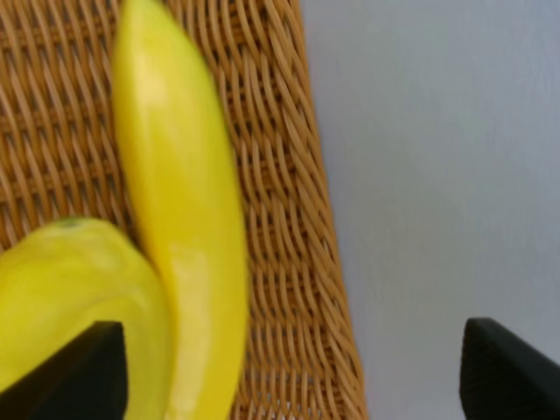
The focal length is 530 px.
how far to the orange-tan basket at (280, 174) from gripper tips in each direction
left by 4 millimeters, up by 17 millimeters and forward by 76 millimeters
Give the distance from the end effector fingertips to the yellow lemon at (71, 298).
64 millimeters
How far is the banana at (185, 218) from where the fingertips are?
62 millimeters
